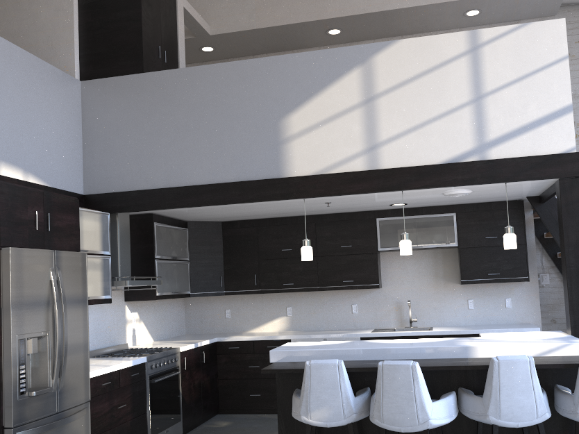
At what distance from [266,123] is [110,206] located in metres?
1.65

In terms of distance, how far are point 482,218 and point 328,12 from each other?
3.04 m

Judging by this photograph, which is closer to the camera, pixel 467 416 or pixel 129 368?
pixel 467 416

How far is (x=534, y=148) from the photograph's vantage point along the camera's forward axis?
4.95 metres

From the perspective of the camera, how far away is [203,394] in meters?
6.62

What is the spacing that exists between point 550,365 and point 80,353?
321cm

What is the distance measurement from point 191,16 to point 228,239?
2.65 meters

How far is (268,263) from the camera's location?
7.44m

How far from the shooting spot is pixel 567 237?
4.82 metres

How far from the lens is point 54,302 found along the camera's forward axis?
410 cm

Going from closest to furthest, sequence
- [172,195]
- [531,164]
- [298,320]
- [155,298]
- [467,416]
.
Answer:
[467,416], [531,164], [172,195], [155,298], [298,320]

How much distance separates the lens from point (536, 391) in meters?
3.77

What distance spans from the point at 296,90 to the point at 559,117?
7.21ft

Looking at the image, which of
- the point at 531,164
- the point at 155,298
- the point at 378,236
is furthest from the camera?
the point at 378,236

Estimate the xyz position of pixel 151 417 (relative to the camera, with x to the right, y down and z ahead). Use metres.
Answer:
(-1.22, 1.78, 5.42)

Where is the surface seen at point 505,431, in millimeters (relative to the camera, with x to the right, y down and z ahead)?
(1525, 1512, 4259)

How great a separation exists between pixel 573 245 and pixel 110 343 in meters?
4.36

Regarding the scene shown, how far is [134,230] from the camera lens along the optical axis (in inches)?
257

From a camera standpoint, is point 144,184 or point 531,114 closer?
point 531,114

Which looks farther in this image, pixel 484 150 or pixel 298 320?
pixel 298 320

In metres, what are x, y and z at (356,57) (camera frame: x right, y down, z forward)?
(0.58, -1.37, 5.37)

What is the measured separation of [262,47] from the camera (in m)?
8.26

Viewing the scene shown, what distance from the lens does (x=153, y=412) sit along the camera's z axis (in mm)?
5462
